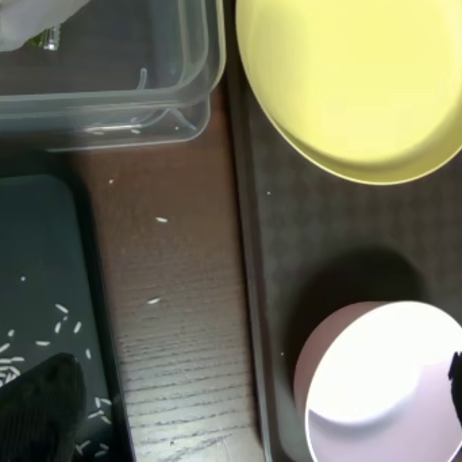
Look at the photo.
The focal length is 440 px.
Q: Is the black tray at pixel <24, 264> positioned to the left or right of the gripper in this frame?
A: left
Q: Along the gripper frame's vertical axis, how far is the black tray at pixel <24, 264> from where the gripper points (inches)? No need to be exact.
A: 2 inches down
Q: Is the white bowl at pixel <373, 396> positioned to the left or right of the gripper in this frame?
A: right
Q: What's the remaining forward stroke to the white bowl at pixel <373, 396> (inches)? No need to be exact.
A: 6 inches
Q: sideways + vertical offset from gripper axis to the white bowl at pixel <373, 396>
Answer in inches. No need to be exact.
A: 3 inches right, 7 inches down
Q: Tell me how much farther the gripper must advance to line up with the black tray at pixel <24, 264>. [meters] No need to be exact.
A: 0.12 meters
